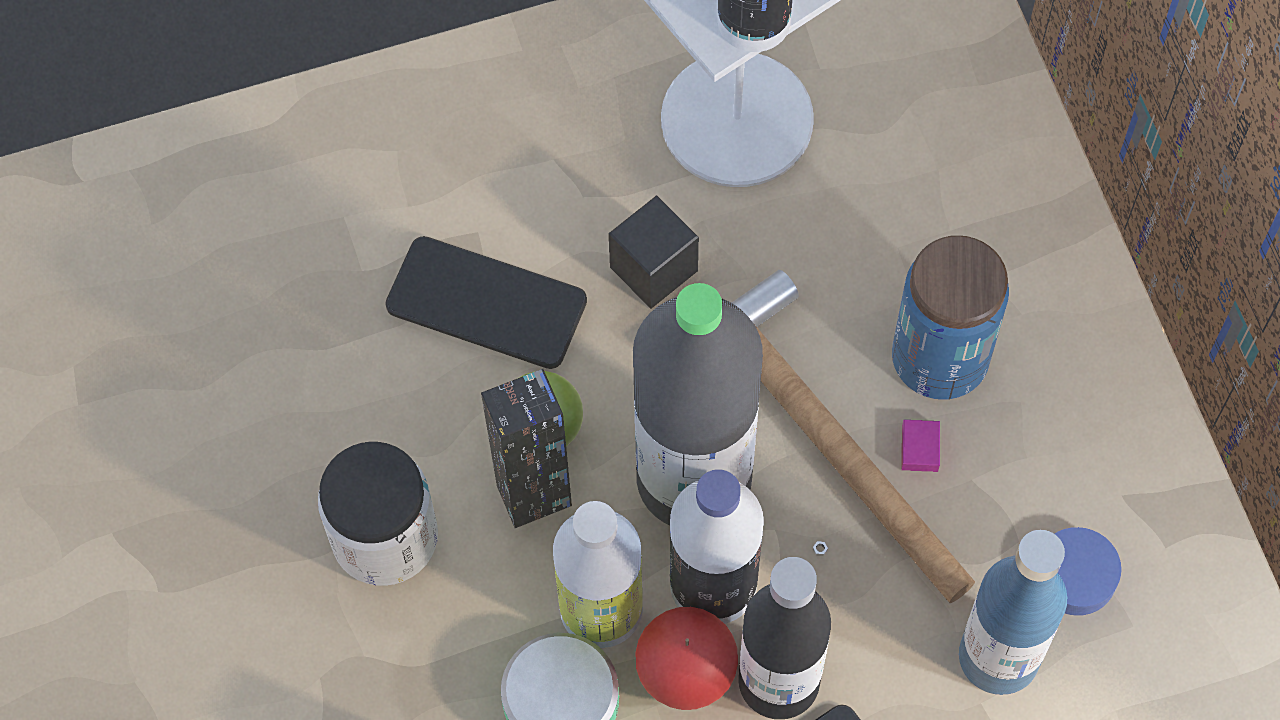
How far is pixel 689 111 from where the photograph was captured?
206.0 cm

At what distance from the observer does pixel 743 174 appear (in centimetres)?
203.7

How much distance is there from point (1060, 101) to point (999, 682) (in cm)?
50.2

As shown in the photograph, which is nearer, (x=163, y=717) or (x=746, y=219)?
(x=163, y=717)

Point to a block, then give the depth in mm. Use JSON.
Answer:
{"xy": [920, 445], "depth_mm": 1936}

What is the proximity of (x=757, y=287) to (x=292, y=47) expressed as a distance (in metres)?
0.98

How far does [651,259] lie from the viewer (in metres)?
1.95

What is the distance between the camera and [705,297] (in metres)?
1.66

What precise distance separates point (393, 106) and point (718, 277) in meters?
0.30

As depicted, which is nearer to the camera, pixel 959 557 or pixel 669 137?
pixel 959 557

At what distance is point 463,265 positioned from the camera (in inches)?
79.01

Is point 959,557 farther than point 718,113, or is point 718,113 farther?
point 718,113

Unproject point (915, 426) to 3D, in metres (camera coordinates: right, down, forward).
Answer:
(0.209, 0.050, 1.942)

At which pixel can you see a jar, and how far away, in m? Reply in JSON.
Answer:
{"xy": [950, 317], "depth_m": 1.836}

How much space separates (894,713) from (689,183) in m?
0.46

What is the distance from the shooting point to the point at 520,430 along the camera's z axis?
176.1 centimetres

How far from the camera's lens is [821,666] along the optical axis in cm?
179.4

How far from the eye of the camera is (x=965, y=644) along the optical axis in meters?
1.84

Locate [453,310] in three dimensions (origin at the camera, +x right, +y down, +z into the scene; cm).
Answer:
(-14.5, -3.9, 199.1)
